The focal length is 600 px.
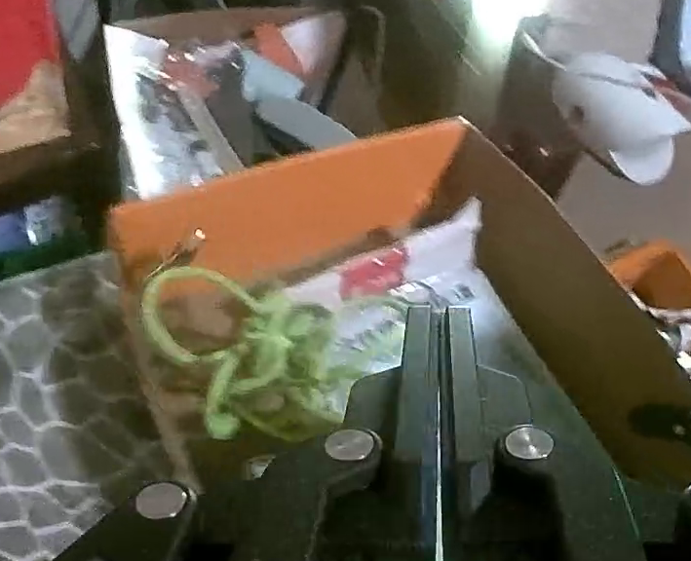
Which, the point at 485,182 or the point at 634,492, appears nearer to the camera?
the point at 634,492

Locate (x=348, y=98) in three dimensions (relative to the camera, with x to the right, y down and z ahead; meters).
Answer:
(0.001, -0.230, 0.745)

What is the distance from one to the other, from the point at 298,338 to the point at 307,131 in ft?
1.373

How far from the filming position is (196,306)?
1.221ft

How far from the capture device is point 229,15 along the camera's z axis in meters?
0.731

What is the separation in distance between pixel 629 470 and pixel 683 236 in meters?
0.545

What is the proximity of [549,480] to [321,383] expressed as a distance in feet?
0.708

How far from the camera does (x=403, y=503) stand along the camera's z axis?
0.080m

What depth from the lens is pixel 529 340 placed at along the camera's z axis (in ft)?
1.276

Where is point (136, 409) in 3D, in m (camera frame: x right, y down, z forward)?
(-0.122, 0.078, 0.334)

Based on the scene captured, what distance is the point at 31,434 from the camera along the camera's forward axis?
1.023ft

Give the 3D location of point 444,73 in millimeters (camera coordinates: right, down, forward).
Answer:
(110, -232, 642)

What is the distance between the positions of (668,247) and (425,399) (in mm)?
552

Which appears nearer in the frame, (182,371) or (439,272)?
(182,371)

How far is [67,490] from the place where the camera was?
0.301m

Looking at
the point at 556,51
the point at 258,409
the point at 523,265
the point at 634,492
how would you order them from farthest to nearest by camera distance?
1. the point at 556,51
2. the point at 523,265
3. the point at 258,409
4. the point at 634,492

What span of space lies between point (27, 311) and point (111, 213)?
0.378 feet

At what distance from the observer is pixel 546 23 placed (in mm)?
546

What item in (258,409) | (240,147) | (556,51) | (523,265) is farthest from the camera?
(556,51)

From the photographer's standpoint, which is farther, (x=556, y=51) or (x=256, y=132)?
(x=556, y=51)

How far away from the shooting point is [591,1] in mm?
865

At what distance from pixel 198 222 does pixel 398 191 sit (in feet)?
0.457

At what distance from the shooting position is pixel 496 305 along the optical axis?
0.386m
